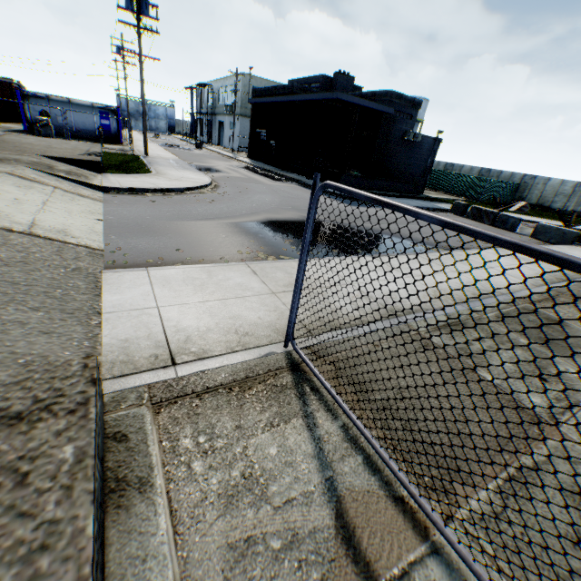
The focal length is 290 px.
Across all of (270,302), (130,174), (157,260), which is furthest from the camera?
(130,174)

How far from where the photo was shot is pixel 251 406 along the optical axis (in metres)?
2.99

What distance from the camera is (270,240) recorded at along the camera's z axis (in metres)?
8.70

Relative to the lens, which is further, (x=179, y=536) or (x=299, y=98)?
(x=299, y=98)

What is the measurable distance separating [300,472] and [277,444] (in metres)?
0.32

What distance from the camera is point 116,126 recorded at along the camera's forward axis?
85.5 feet

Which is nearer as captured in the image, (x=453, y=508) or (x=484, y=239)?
(x=484, y=239)

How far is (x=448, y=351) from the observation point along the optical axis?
4.45m

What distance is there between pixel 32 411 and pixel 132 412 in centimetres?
81

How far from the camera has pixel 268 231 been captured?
9516 millimetres

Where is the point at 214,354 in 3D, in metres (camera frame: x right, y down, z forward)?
(-0.94, 0.79, 3.59)

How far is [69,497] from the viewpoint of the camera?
1635 mm

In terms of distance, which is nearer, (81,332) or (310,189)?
(81,332)

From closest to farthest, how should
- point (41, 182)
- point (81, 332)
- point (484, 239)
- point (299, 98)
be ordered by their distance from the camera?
point (484, 239)
point (81, 332)
point (41, 182)
point (299, 98)

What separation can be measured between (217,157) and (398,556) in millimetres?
35856

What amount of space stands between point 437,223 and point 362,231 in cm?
992

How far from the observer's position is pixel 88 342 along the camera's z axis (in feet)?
11.1

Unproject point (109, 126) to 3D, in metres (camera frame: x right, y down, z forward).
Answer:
(-16.10, -14.57, 25.83)

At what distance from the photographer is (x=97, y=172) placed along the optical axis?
12586mm

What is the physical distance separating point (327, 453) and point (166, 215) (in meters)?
8.82

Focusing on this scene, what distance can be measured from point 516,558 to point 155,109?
82.4 metres

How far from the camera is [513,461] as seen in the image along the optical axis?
288 cm

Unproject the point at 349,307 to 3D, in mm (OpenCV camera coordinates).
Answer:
(1072, 303, 5238)
